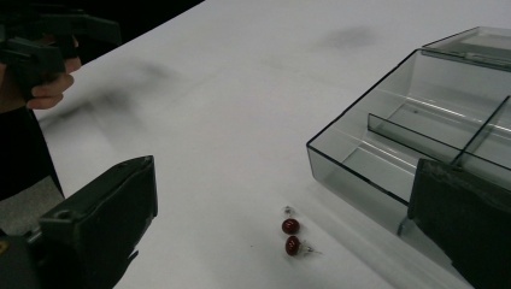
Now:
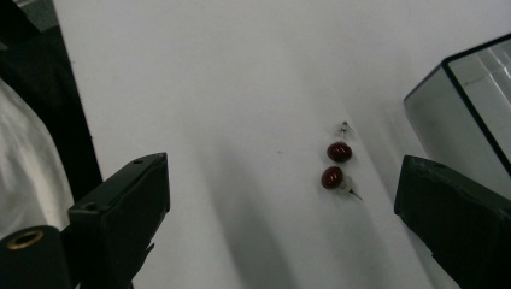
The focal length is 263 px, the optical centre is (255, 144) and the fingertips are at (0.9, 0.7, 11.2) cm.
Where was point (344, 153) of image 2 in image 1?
[292, 224]
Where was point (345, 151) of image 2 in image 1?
[293, 222]
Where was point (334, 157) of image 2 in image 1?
[288, 231]
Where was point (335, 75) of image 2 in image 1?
[270, 182]
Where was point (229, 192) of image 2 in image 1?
out of view
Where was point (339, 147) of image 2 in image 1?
[287, 221]
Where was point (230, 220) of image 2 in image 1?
out of view
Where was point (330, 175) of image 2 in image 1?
[289, 243]
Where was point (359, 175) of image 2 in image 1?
[312, 236]
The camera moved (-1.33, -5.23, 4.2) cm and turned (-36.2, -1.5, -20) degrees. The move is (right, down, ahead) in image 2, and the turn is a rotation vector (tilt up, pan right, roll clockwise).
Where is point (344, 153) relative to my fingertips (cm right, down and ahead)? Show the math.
In image 1: (292, 224)
Lens distortion: small
Corrected for the turn = (292, 224) rotated by (36.2, 1.5, 20) degrees = (299, 65)
Shift in y = 65 − 153 = -88 px
Pixels from centre = 65 − 144 = -79 px
Depth = (focal length × move down − pixels from centre × move ahead) ÷ shift = (263 × (-5.23) − (-79) × 4.2) ÷ (-88) = (-1375.49 − (-331.8)) ÷ (-88) = -1043.69 ÷ (-88) = 11.9 cm
Right of the camera = (x − centre x) × depth ÷ focal length = (344 − 255) × 11.9 ÷ 263 = 4.0 cm
Down from the camera = (y − centre y) × depth ÷ focal length = (153 − 144) × 11.9 ÷ 263 = 0.4 cm
From the fingertips = (right, down, depth) − fingertips = (4.0, 0.4, 11.9) − (0.9, 0.7, 11.2) = (3.1, -0.3, 0.7) cm
Would the fingertips close on that exact spot? maybe
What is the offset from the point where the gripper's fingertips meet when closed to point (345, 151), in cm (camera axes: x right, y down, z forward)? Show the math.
In image 1: (293, 222)
Lens distortion: small
Corrected for the turn = (293, 222) rotated by (36.2, 1.5, 20) degrees = (301, 64)
Shift in y = 64 − 151 = -87 px
Pixels from centre = 64 − 144 = -80 px
Depth = (focal length × move down − pixels from centre × move ahead) ÷ shift = (263 × (-5.23) − (-80) × 4.2) ÷ (-87) = (-1375.49 − (-336)) ÷ (-87) = -1039.49 ÷ (-87) = 11.9 cm
Right of the camera = (x − centre x) × depth ÷ focal length = (345 − 255) × 11.9 ÷ 263 = 4.1 cm
Down from the camera = (y − centre y) × depth ÷ focal length = (151 − 144) × 11.9 ÷ 263 = 0.3 cm
From the fingertips = (right, down, depth) − fingertips = (4.1, 0.3, 11.9) − (0.9, 0.7, 11.2) = (3.2, -0.4, 0.7) cm
Would the fingertips close on that exact spot? maybe
